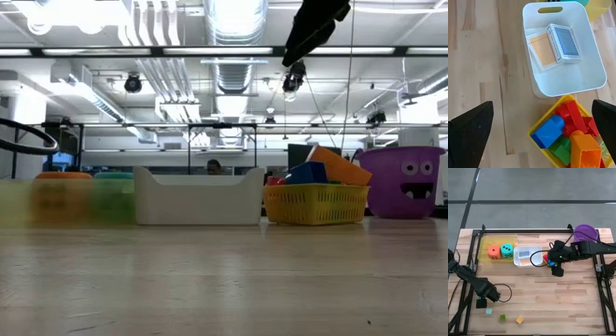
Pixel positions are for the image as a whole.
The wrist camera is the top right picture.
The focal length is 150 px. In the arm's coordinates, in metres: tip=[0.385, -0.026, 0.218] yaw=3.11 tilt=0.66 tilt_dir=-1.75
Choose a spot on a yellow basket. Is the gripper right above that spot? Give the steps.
Yellow basket: at (544, 122)
Spot straight below the gripper: (523, 122)
Offset right in the picture ~ 0.029 m
Offset up in the picture ~ -0.002 m
Picture right, in the arm's axes = (cos(yaw), sin(yaw)) = (cos(3.11), sin(3.11)) = (-1.000, 0.032)
Picture up, in the arm's axes = (-sin(yaw), cos(yaw)) = (-0.032, -1.000)
Move = offset right * picture right + offset up * picture up = 0.029 * (-1.000, 0.032) + (-0.002) * (-0.032, -1.000) = (-0.029, 0.003) m
New position = tip + move = (0.385, -0.026) + (-0.029, 0.003) = (0.356, -0.023) m
Distance to move = sqrt((-0.029)**2 + 0.003**2) = 0.029 m
Lined up (within 0.02 m)? 0.029 >= 0.02, so no
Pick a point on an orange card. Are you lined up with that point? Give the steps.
Orange card: at (542, 50)
Spot straight below the gripper: (523, 122)
Offset right in the picture ~ 0.036 m
Offset up in the picture ~ 0.158 m
Picture right, in the arm's axes = (cos(yaw), sin(yaw)) = (cos(3.11), sin(3.11)) = (-1.000, 0.032)
Picture up, in the arm's axes = (-sin(yaw), cos(yaw)) = (-0.032, -1.000)
Move = offset right * picture right + offset up * picture up = 0.036 * (-1.000, 0.032) + 0.158 * (-0.032, -1.000) = (-0.041, -0.157) m
New position = tip + move = (0.385, -0.026) + (-0.041, -0.157) = (0.344, -0.183) m
Distance to move = sqrt((-0.041)**2 + (-0.157)**2) = 0.162 m
Lined up (within 0.02 m)? 0.162 >= 0.02, so no
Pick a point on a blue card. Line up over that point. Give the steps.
Blue card: at (564, 42)
Spot straight below the gripper: (523, 122)
Offset right in the picture ~ 0.085 m
Offset up in the picture ~ 0.176 m
Picture right, in the arm's axes = (cos(yaw), sin(yaw)) = (cos(3.11), sin(3.11)) = (-1.000, 0.032)
Picture up, in the arm's axes = (-sin(yaw), cos(yaw)) = (-0.032, -1.000)
Move = offset right * picture right + offset up * picture up = 0.085 * (-1.000, 0.032) + 0.176 * (-0.032, -1.000) = (-0.091, -0.173) m
New position = tip + move = (0.385, -0.026) + (-0.091, -0.173) = (0.294, -0.199) m
Distance to move = sqrt((-0.091)**2 + (-0.173)**2) = 0.195 m
Lined up already (within 0.02 m)? 0.195 >= 0.02, so no
